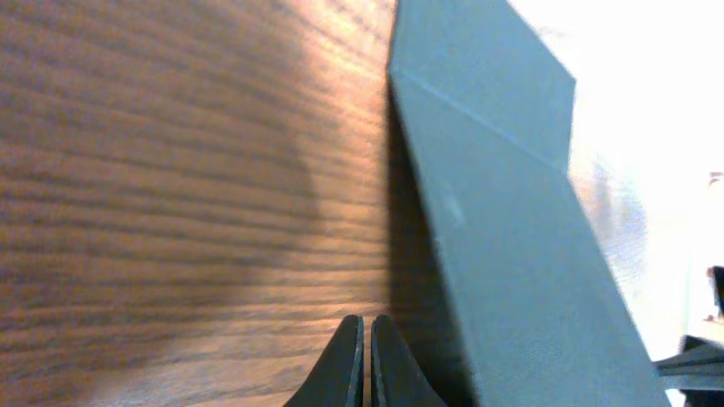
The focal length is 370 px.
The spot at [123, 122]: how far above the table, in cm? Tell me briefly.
It's 0 centimeters up.
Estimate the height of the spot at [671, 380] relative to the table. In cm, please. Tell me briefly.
Its height is 7 centimeters.
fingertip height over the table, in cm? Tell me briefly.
I'd estimate 3 centimeters.
